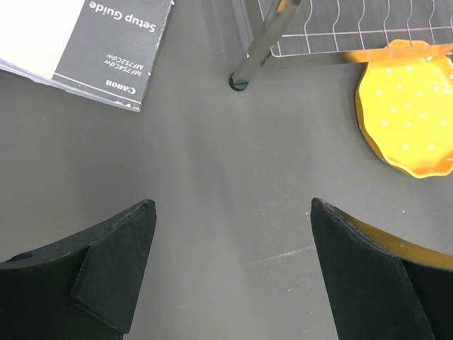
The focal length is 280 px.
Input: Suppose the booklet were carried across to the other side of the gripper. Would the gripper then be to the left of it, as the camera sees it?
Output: yes
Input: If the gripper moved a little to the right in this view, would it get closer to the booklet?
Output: no
